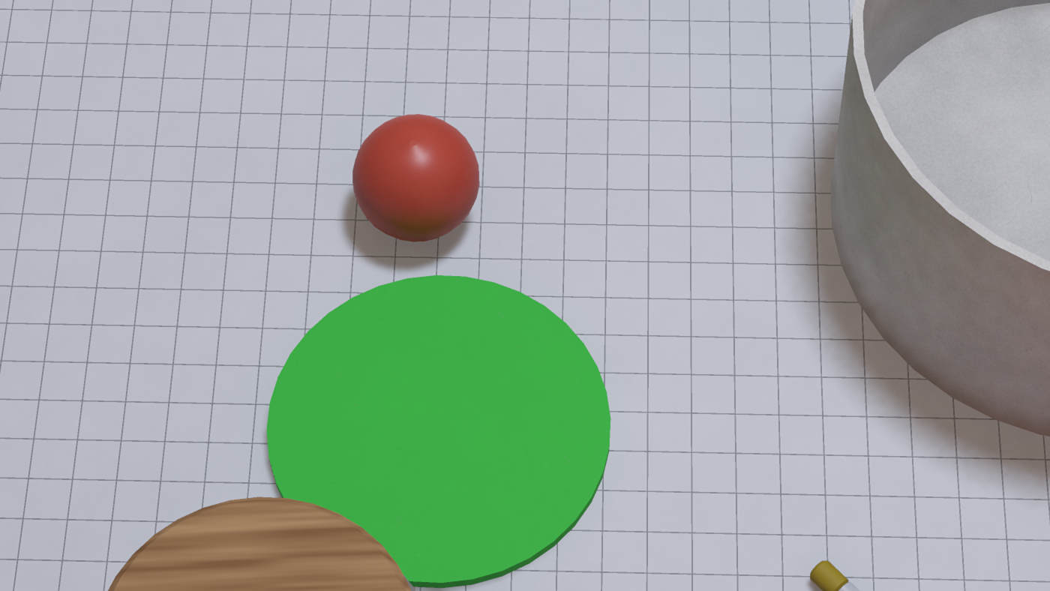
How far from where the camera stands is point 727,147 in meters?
0.84

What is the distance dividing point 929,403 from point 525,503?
129mm

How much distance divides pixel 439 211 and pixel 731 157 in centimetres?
10.4

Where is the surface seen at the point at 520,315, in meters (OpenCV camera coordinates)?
(-0.001, 0.006, 0.810)

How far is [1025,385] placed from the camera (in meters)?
0.77

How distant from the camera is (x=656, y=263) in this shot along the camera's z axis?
82.3 centimetres

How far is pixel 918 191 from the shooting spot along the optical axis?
28.68 inches

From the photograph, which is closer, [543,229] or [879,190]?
[879,190]

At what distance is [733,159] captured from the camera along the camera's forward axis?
0.84 metres

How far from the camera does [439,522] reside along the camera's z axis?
30.52 inches

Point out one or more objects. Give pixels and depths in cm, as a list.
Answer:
- ball (415, 178): 79.6 cm

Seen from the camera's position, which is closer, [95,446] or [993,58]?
[95,446]

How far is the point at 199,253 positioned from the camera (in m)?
0.83

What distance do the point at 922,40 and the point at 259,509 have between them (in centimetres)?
31.8

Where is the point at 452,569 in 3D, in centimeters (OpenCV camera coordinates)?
(-2.1, 8.1, 76.8)

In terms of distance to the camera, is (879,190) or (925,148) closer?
(879,190)

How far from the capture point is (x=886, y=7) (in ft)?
2.66
